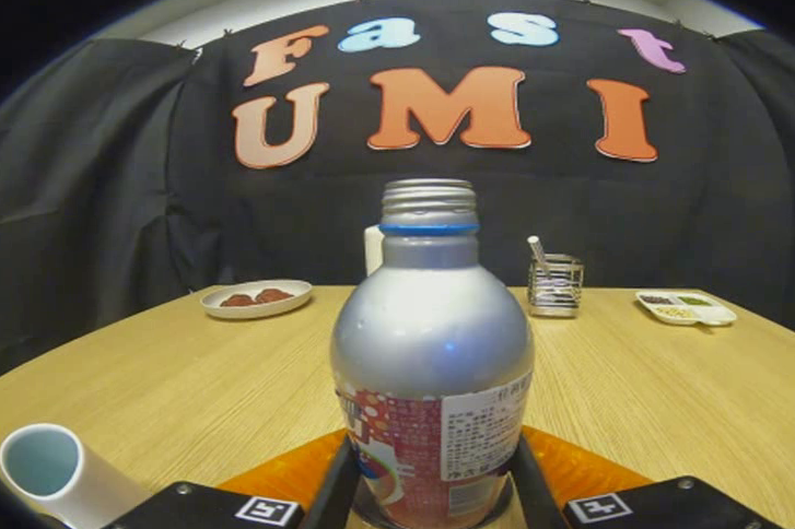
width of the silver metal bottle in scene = 0.06 m
